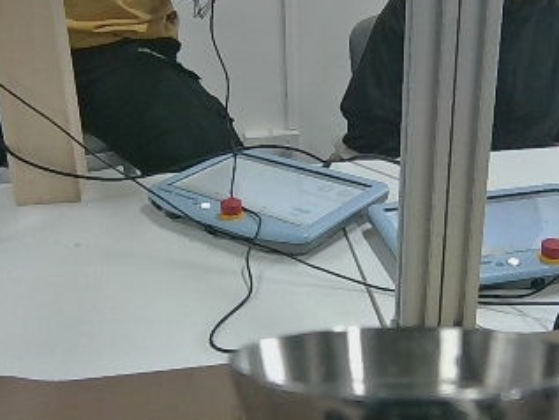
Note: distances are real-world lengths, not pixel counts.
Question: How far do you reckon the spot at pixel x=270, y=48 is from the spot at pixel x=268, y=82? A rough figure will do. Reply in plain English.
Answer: 0.1 metres or so.

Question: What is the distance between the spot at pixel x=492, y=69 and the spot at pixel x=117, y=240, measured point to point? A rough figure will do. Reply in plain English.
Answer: Around 0.7 metres.

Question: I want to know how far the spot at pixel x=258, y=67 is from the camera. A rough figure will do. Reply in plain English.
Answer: It's about 2.5 metres away.

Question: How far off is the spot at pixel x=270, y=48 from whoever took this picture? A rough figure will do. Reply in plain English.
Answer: About 2.5 metres from the camera.

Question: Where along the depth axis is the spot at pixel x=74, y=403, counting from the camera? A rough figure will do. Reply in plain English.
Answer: Roughly 0.6 metres from the viewpoint.

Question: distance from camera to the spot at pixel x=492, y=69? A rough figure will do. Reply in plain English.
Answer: It's about 0.6 metres away.

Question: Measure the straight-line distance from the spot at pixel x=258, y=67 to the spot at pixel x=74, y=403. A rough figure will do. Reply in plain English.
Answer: Straight line: 2.0 metres.

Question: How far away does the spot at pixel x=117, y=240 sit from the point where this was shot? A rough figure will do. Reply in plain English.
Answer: 1.1 metres from the camera.

